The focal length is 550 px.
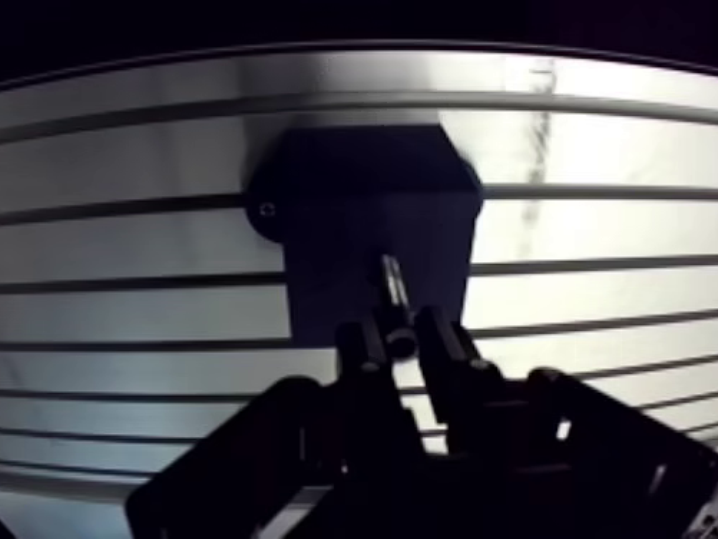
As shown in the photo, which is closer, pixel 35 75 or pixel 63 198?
pixel 35 75

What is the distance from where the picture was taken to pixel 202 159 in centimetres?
25.7

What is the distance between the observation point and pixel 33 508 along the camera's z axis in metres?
0.43

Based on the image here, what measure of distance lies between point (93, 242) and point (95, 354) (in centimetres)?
9.1

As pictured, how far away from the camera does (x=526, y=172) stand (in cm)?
27.4

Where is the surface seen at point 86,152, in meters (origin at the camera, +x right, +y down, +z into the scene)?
(-0.135, -0.059, 0.247)

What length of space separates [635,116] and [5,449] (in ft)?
1.75

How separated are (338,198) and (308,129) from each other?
0.07 metres

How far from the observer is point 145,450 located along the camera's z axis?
1.290 feet

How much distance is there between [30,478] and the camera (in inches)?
16.43

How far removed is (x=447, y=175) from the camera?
20.6cm

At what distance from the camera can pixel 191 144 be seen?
9.90 inches

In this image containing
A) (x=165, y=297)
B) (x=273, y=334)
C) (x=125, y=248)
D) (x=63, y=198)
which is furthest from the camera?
(x=273, y=334)

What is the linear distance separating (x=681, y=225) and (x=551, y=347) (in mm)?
119

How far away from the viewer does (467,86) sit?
24.6 cm

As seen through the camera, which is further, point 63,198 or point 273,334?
point 273,334

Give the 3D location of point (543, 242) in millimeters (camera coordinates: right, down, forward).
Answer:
(106, -15, 302)

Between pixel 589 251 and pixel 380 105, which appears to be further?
pixel 589 251

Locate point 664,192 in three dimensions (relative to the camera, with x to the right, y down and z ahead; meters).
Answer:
(0.184, -0.046, 0.291)

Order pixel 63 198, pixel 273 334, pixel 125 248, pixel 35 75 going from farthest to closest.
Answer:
1. pixel 273 334
2. pixel 125 248
3. pixel 63 198
4. pixel 35 75

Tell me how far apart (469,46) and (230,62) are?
110 mm

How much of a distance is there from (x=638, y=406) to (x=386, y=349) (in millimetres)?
350

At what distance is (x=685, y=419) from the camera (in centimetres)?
43.0
